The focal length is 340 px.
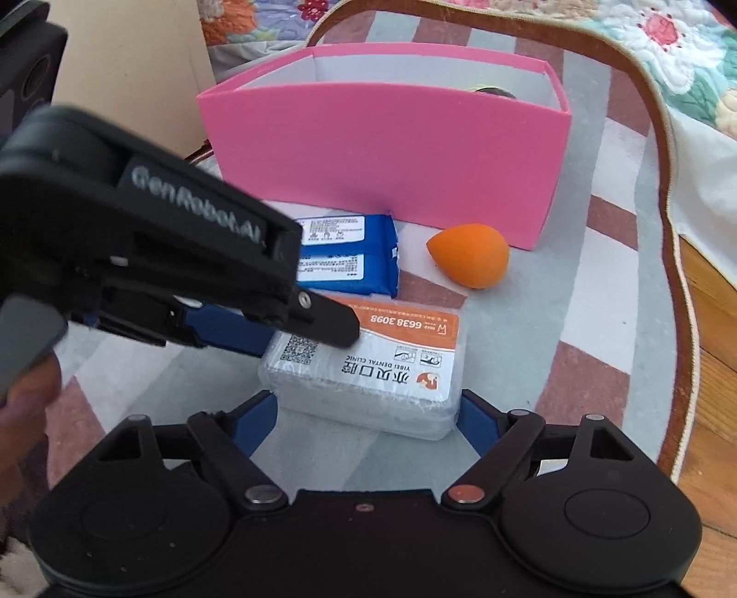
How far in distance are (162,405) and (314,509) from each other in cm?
16.3

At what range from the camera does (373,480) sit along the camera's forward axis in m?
0.146

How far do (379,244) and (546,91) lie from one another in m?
0.236

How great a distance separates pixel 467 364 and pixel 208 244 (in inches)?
5.90

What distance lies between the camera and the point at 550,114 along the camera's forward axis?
145mm

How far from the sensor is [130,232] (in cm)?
5.6

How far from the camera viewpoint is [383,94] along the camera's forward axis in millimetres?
177

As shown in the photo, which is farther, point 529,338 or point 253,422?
point 529,338

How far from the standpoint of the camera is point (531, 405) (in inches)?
6.33

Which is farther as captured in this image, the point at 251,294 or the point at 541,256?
the point at 541,256

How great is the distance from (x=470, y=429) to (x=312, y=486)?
0.079 metres

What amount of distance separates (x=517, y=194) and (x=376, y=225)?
10.1cm

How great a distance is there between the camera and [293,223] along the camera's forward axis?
8.3 centimetres

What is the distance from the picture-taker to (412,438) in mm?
157

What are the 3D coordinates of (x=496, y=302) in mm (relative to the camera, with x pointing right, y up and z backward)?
(82, 9, -203)

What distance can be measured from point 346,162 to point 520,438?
216 millimetres

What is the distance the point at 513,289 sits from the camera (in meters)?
0.209

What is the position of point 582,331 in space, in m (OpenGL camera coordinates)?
(0.137, -0.009, -0.185)

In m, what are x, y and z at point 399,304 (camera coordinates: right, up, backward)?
(0.016, 0.006, -0.162)

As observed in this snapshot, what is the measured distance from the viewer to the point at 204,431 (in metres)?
0.078

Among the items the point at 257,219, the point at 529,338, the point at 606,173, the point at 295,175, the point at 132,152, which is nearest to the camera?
the point at 132,152

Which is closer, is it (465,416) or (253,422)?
(253,422)

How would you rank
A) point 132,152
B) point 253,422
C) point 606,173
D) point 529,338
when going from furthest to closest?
1. point 606,173
2. point 529,338
3. point 253,422
4. point 132,152
